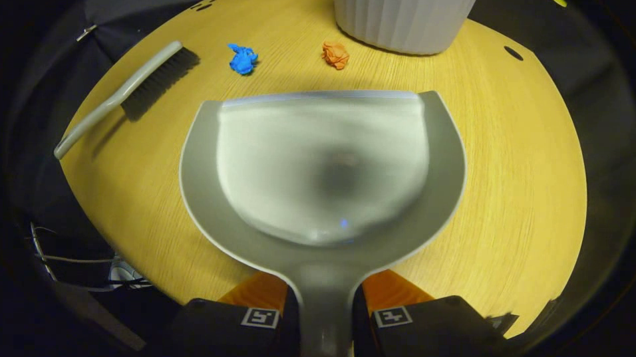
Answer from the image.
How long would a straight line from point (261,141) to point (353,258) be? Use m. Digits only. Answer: 0.126
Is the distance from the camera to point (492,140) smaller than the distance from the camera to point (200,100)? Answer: yes
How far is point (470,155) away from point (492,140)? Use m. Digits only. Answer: 0.048
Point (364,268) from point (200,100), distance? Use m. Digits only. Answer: 0.255
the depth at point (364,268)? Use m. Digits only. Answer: 0.111
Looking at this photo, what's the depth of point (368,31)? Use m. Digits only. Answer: 0.196
